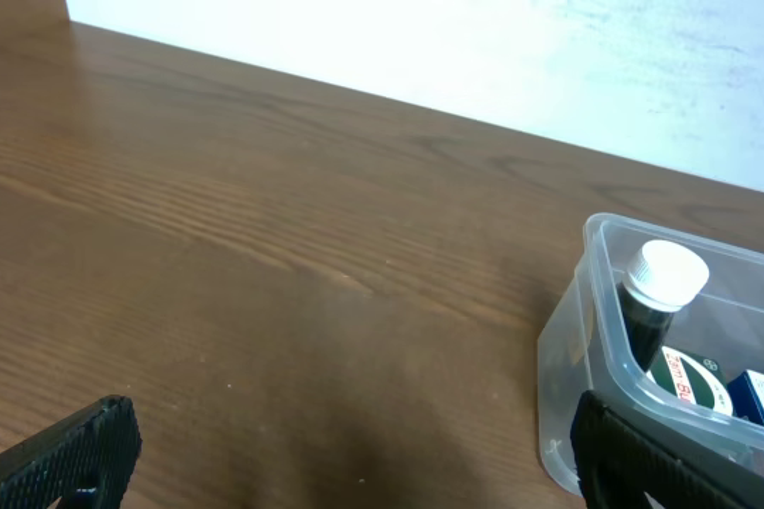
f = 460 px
In the gripper's forward direction, the gap from the tips to the bottle measures 0.111 m.
To line up with the bottle, the gripper must shift right.
